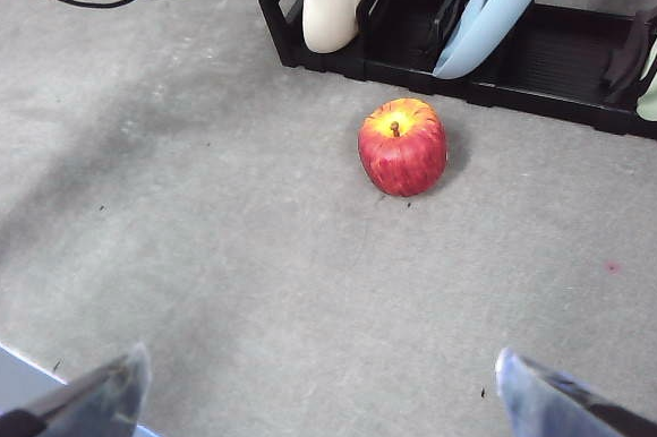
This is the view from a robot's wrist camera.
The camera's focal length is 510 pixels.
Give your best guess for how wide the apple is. 7 cm
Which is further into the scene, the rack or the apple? the rack
